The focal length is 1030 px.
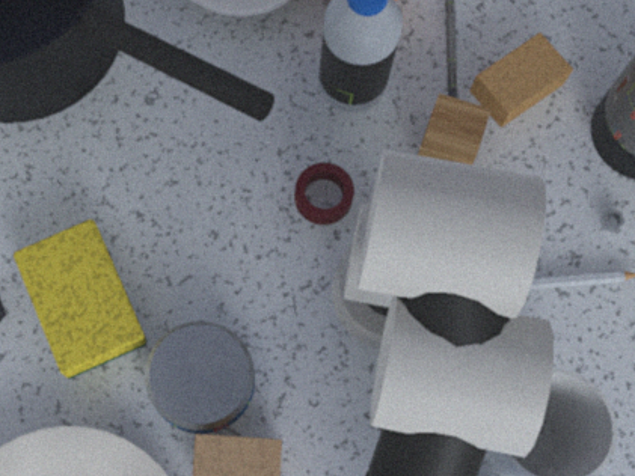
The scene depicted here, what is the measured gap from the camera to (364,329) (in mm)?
800

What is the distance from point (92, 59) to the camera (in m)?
0.845

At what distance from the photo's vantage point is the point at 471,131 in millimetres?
841

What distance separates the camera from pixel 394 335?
502 mm

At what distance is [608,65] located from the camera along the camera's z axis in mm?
911

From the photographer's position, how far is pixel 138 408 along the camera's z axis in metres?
0.807
